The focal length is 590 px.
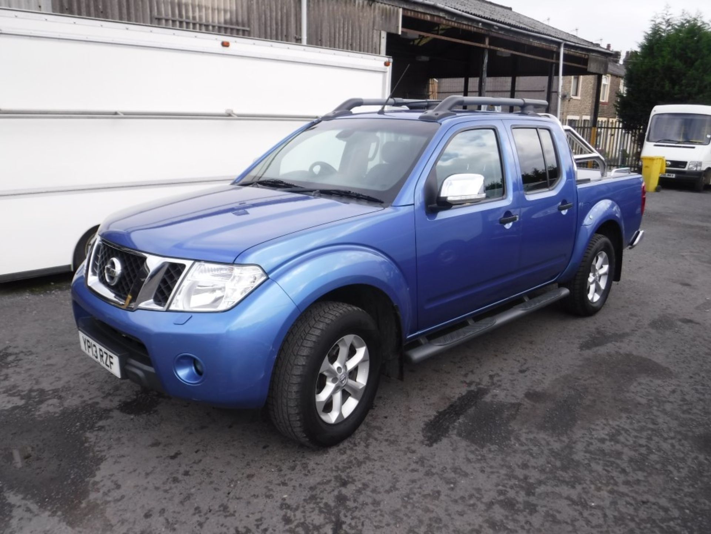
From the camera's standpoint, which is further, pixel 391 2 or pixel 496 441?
pixel 391 2

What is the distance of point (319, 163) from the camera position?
4098 mm

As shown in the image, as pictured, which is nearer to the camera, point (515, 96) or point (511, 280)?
point (511, 280)

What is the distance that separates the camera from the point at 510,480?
9.78 feet

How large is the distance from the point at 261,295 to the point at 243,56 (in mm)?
4955

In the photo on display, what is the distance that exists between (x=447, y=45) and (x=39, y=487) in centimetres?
1906

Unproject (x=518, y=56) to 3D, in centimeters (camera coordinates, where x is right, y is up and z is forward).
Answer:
(542, 700, 1966)

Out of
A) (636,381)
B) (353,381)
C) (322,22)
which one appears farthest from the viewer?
(322,22)

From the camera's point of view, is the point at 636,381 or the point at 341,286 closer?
the point at 341,286

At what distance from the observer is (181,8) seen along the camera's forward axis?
896 centimetres

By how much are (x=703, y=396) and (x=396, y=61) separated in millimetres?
18605

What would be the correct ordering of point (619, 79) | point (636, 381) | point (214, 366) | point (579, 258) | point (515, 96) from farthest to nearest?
point (619, 79), point (515, 96), point (579, 258), point (636, 381), point (214, 366)

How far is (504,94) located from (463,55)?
844 centimetres

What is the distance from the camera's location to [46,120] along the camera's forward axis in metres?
5.55

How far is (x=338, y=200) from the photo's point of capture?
11.5 feet

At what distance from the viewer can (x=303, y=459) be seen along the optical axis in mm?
3133

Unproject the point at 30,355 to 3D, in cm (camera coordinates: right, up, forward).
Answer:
(-243, -66, 441)

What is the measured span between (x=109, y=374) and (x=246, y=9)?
24.8ft

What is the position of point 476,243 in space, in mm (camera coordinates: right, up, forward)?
(781, 150, 3832)

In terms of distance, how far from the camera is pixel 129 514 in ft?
8.82

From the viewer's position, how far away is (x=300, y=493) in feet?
9.36

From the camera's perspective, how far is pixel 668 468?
3115 mm

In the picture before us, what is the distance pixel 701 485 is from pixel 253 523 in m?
2.22
